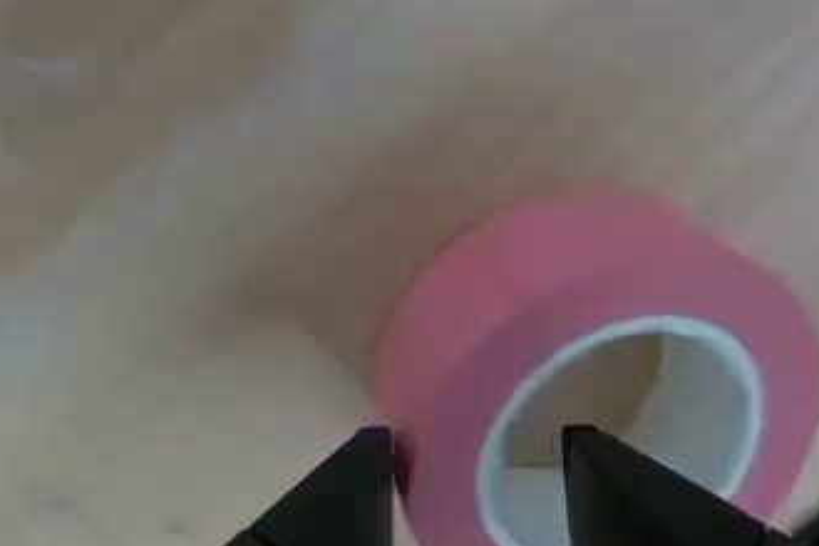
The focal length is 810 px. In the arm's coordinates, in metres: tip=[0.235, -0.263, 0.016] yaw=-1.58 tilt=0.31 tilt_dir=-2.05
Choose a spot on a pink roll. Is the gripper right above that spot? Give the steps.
Pink roll: at (584, 271)
Spot straight below the gripper: (475, 453)
Gap right in the image ≈ 0.011 m
Gap up in the image ≈ 0.028 m
Image right, in the arm's axes = (cos(yaw), sin(yaw)) = (cos(-1.58), sin(-1.58)) = (-0.009, -1.000)
Image up, in the arm's axes = (-sin(yaw), cos(yaw)) = (1.000, -0.009)
Move = gap right × image right + gap up × image up = 0.011 × (-0.009, -1.000) + 0.028 × (1.000, -0.009) = (0.028, -0.011) m
New position = tip + move = (0.235, -0.263) + (0.028, -0.011) = (0.263, -0.274) m
Distance to move = √(0.028² + (-0.011)²) = 0.030 m
Lined up (within 0.02 m)? 0.030 ≥ 0.02, so no
